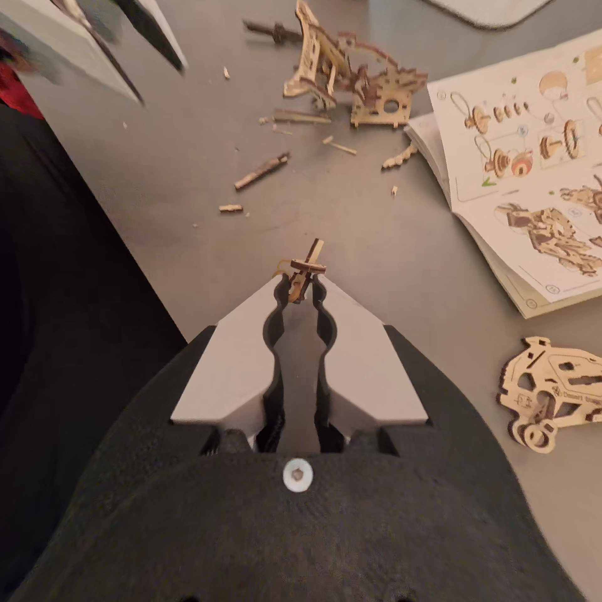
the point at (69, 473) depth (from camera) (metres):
0.176
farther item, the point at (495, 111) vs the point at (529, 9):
point at (529, 9)
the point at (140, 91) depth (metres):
0.263
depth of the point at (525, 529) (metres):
0.046
